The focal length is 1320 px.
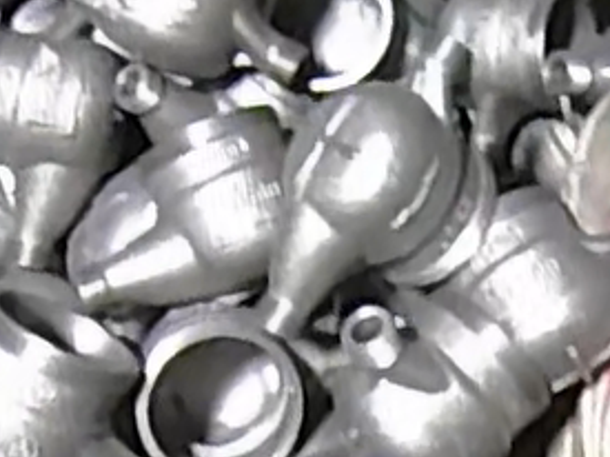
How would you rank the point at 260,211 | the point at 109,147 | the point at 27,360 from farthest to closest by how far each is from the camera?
the point at 109,147
the point at 260,211
the point at 27,360

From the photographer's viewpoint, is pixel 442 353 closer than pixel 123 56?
Yes

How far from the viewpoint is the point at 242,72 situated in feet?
2.352

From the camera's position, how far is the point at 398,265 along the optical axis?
2.096ft

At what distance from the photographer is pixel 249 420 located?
0.706m

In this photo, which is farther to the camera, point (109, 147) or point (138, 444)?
point (109, 147)

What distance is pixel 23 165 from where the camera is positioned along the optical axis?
2.312 feet

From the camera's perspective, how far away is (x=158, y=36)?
672 millimetres

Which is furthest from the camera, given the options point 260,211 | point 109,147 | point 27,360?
point 109,147

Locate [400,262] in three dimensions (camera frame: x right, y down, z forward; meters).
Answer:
(0.046, 0.016, 0.637)

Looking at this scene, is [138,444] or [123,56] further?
[123,56]

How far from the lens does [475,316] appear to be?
24.51 inches

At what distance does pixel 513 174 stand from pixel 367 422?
9.81 inches

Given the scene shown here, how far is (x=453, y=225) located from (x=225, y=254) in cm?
11.2

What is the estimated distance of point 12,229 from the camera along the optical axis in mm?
731

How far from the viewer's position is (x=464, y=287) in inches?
24.94

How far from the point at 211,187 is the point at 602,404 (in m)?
0.226

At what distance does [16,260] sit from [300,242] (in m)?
0.199

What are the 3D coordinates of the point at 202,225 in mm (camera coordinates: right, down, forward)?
(-49, -2, 647)

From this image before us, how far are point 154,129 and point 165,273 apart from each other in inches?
3.92

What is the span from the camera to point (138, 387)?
627mm

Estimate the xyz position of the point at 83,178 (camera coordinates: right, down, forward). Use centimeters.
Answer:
(-11.8, -2.7, 71.2)

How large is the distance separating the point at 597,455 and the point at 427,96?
206 millimetres
